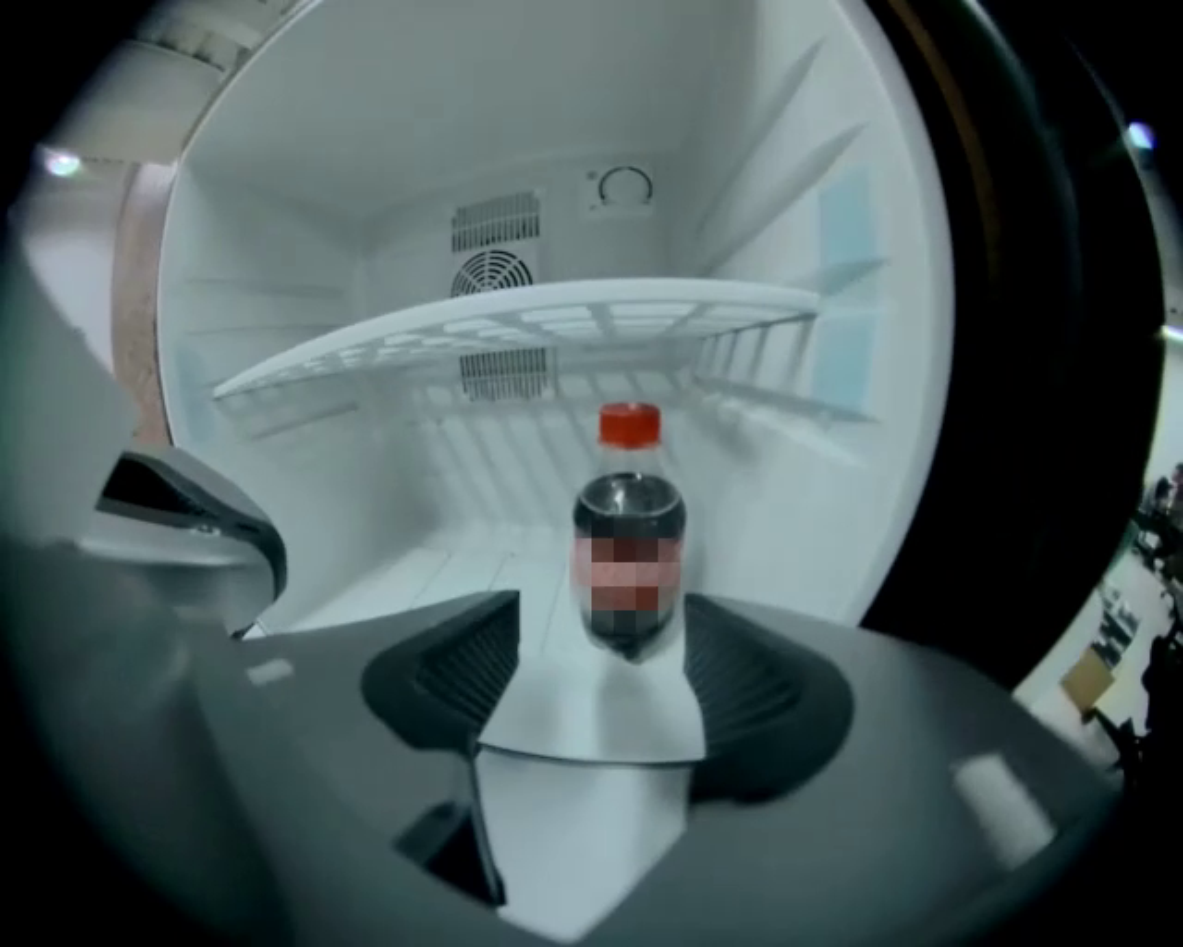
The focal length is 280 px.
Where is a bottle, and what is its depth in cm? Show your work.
Location: (631, 515)
Edge pixels: (575, 530), (682, 534)
Size in the image = sqrt((682 - 575)**2 + (534 - 530)**2) = 107 px
Physical size ~ 5.2 cm
Depth = focal length * physical size / size in the image = 280 * 5.2 / 107 = 13.6 cm
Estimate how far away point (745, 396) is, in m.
0.124
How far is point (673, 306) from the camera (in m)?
0.078
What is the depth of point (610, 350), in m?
0.232
